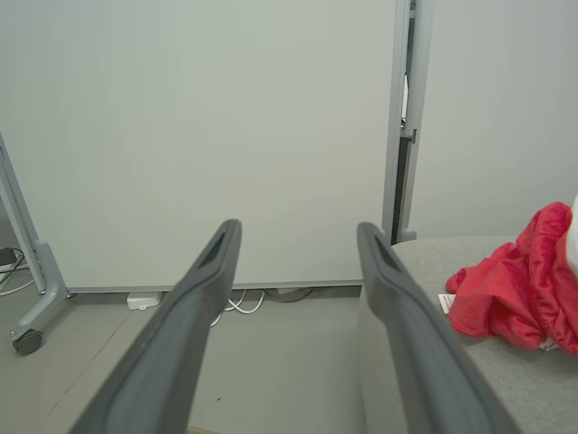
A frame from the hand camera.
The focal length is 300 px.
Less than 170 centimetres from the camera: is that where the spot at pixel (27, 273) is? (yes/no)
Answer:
yes
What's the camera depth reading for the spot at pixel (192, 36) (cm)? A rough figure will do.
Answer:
63
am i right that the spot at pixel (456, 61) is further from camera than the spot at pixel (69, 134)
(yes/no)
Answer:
no
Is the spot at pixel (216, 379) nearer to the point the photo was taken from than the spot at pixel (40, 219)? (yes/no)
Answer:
yes
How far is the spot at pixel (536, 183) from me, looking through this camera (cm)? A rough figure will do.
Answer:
71
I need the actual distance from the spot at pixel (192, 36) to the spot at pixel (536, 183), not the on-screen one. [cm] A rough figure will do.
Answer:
89
